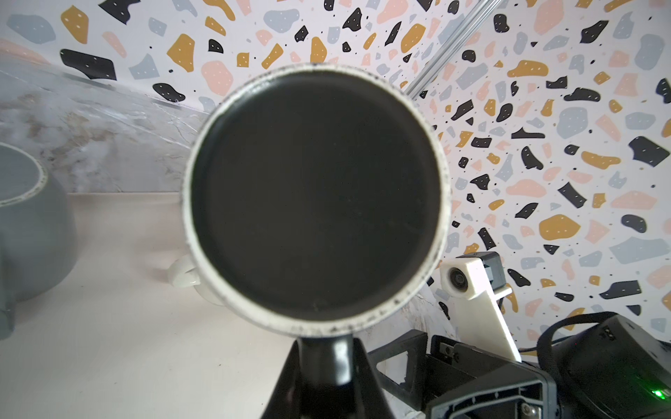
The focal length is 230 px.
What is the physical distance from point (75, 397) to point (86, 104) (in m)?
0.33

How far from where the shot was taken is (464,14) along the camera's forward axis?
0.58 meters

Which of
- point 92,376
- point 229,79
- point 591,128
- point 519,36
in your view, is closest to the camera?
point 92,376

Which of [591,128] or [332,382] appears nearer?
[332,382]

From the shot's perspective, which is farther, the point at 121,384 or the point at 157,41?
the point at 157,41

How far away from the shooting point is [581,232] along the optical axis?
0.50m

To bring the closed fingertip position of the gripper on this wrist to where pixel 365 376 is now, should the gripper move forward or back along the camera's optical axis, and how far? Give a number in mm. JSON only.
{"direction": "back", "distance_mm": 31}

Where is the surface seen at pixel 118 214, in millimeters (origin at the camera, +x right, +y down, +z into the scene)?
(-237, -4, 261)

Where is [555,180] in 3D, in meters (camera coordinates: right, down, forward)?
(0.503, -0.080, 0.528)

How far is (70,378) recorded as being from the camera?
181mm

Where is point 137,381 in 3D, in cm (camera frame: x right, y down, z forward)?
(-16.8, 13.2, 20.3)

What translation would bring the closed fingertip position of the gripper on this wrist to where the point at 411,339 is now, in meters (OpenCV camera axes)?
(0.078, 0.061, 0.134)

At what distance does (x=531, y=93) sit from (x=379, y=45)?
36.9 cm

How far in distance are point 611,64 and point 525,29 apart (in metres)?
0.18

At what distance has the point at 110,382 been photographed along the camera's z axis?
19.2 cm

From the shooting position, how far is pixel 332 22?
1.491ft

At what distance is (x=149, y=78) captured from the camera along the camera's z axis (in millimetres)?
392

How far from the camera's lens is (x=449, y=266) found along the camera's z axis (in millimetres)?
214

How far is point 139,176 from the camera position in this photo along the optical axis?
11.89 inches

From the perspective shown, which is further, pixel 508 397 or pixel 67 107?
pixel 67 107

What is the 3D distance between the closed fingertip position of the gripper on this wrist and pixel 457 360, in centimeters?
17.8

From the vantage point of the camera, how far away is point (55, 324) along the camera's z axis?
191mm

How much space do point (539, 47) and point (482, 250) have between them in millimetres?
458

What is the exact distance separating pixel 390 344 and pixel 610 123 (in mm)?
640

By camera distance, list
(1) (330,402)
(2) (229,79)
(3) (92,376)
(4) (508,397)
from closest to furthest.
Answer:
(1) (330,402)
(4) (508,397)
(3) (92,376)
(2) (229,79)

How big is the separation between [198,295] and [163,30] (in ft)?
1.22

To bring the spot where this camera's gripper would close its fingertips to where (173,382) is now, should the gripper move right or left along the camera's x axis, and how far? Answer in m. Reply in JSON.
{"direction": "left", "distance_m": 0.146}
